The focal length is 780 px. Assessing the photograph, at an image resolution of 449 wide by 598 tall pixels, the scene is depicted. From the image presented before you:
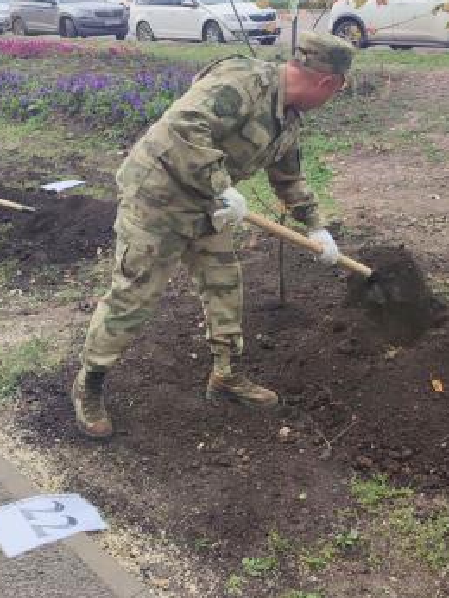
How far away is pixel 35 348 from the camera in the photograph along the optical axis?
4265 millimetres

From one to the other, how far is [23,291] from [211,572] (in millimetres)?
2863

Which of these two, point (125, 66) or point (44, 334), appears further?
point (125, 66)

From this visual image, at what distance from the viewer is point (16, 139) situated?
971 cm

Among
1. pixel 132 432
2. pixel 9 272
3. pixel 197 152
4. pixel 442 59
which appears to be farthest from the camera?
pixel 442 59

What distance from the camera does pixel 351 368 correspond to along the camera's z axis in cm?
353

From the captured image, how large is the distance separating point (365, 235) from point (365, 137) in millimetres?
3002

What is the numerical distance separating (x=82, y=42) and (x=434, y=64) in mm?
9393

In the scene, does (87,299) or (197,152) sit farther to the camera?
(87,299)

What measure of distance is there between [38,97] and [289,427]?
8.52 m

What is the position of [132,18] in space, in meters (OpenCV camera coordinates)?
(-2.33, -7.03, 19.27)

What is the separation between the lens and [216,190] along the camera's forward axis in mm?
2913

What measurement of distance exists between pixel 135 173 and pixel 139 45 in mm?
13441

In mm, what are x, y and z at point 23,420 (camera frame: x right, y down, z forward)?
(-897, 538, 3663)

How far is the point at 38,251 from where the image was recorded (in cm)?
562

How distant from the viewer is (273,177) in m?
3.54

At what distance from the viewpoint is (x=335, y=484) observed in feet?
9.92

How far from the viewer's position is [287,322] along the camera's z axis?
13.7ft

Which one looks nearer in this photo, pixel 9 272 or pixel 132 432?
pixel 132 432

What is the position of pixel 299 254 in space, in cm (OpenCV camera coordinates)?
(49, -29, 510)

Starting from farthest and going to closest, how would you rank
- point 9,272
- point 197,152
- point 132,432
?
point 9,272, point 132,432, point 197,152

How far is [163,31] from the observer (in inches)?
725

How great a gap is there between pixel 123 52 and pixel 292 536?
11.9 meters
